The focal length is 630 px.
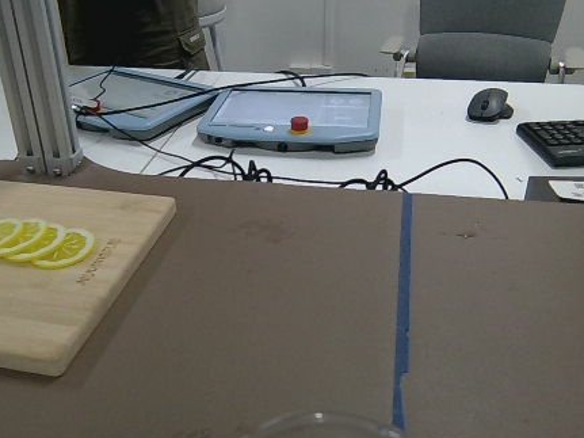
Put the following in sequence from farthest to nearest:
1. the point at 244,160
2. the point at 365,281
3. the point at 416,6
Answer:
the point at 416,6, the point at 244,160, the point at 365,281

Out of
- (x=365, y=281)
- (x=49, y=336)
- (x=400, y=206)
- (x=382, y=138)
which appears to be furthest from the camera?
(x=382, y=138)

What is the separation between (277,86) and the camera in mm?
1189

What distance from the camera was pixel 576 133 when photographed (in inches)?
39.86

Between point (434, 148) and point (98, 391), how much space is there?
72.1cm

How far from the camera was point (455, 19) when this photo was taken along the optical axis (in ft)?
6.671

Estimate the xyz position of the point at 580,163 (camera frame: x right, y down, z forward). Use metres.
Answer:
(0.431, -0.083, 0.951)

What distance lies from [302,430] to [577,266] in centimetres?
30.8

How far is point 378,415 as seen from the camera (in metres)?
0.415

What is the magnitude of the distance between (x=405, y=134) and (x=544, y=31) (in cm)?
117.0

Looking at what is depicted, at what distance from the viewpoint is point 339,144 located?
3.214 feet

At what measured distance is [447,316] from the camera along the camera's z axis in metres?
0.501

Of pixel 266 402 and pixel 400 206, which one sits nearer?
pixel 266 402

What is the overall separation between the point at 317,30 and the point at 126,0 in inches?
42.85

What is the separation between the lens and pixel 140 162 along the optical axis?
0.980 m

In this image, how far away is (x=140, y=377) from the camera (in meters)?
0.443

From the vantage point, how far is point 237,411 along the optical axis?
41.7cm

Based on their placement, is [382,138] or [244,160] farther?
[382,138]

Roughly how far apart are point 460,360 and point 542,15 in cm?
177.8

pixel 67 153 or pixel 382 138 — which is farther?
pixel 382 138

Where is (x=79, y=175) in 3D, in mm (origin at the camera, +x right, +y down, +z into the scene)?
(-238, -48, 692)

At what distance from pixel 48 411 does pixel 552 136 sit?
2.828 feet

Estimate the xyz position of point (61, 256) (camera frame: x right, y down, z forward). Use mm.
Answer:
(-199, 33, 535)
